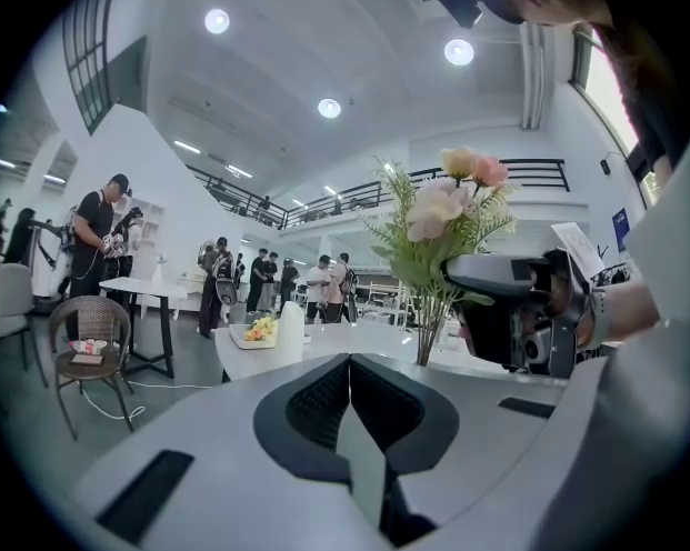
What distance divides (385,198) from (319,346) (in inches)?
137.47

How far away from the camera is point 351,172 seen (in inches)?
190.36

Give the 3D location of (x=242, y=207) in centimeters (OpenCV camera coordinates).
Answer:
(-296.9, -198.7, 424.7)

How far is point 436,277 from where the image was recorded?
142 mm

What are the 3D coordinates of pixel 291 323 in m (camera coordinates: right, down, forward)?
(-0.134, 0.122, 0.404)

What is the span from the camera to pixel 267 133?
3847 mm

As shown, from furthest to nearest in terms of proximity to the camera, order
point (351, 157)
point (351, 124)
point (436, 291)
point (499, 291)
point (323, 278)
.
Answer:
1. point (351, 157)
2. point (351, 124)
3. point (323, 278)
4. point (436, 291)
5. point (499, 291)

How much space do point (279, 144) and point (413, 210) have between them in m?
6.098

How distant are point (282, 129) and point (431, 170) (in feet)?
13.711

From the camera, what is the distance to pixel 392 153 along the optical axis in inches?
151.60

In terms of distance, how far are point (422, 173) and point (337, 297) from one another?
3.008 m

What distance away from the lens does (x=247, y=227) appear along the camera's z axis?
4.132m

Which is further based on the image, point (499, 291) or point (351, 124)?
point (351, 124)

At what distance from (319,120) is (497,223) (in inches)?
205.09

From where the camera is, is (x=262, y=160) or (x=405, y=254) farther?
(x=262, y=160)

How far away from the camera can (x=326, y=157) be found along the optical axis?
4.469 meters

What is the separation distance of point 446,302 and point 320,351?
58.1cm

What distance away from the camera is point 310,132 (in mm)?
3783

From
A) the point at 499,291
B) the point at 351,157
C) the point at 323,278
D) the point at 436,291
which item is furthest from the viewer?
the point at 351,157

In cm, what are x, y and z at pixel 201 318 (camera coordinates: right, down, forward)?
(-222.4, 66.7, 210.5)

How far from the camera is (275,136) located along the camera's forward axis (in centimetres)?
392.8

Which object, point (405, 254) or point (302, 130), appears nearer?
point (405, 254)

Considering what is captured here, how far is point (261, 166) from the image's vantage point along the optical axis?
5.000 meters
